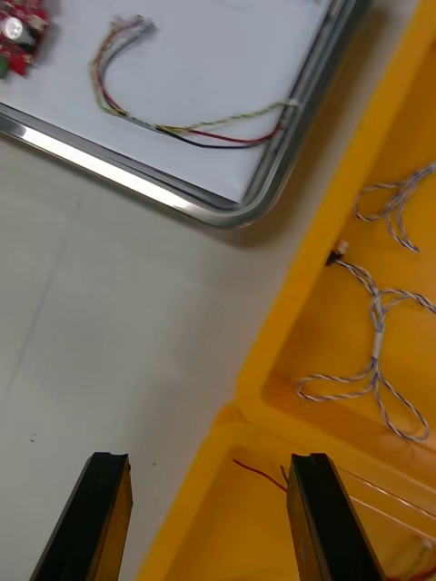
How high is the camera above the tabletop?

The camera is 11.1 in above the tabletop.

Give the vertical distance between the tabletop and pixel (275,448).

Relative to the tabletop, the height of pixel (275,448) is 2.6 in.

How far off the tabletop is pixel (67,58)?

Pixel (67,58) is 0.0 in above the tabletop.

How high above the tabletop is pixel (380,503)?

Measured up from the tabletop, pixel (380,503) is at 2.6 in.

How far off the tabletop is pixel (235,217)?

Relative to the tabletop, the height of pixel (235,217) is 0.8 in.

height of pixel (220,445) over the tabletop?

Pixel (220,445) is 2.6 in above the tabletop.

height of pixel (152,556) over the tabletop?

Measured up from the tabletop, pixel (152,556) is at 2.5 in.

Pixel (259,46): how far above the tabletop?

Measured up from the tabletop, pixel (259,46) is at 0.0 in.

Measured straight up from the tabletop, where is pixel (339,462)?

Measured up from the tabletop, pixel (339,462) is at 2.5 in.

